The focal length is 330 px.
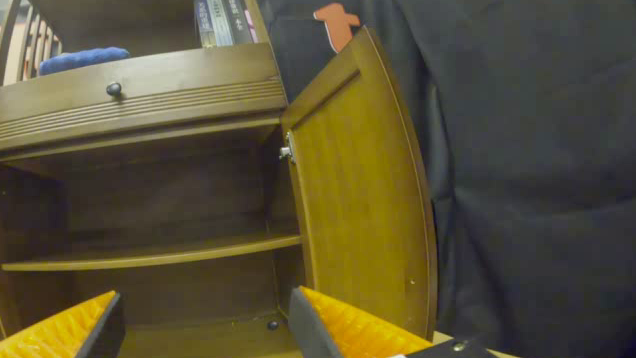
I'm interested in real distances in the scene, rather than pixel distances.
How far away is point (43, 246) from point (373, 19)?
141.7cm

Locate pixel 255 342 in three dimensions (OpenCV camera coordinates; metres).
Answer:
(-0.110, 0.429, 0.649)

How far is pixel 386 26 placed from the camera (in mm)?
1177

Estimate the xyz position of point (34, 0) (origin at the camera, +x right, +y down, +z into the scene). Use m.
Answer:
(-0.717, -0.580, 0.484)

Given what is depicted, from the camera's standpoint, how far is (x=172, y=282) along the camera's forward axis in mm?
765

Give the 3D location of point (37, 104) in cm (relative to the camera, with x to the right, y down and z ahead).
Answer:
(-44.1, -14.0, 35.7)

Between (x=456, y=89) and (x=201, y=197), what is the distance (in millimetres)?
952

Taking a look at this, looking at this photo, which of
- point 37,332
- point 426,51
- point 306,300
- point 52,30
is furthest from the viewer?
point 426,51

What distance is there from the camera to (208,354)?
1.930ft

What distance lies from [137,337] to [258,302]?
353 mm

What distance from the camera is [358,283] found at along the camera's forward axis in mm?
365

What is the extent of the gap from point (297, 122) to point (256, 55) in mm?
171

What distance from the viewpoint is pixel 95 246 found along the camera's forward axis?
26.65 inches

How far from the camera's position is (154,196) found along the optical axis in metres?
0.75

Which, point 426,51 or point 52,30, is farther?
point 426,51

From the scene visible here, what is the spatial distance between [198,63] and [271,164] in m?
0.29

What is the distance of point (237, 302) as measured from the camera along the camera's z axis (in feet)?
2.67

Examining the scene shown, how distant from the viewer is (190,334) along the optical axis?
0.70 m

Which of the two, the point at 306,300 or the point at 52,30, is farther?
the point at 52,30

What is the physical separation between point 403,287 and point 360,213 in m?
0.11

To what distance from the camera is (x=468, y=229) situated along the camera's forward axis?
1.04m

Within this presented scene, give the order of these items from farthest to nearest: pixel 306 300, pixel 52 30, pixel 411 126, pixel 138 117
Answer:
pixel 52 30 > pixel 138 117 > pixel 411 126 > pixel 306 300

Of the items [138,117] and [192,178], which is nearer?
[138,117]
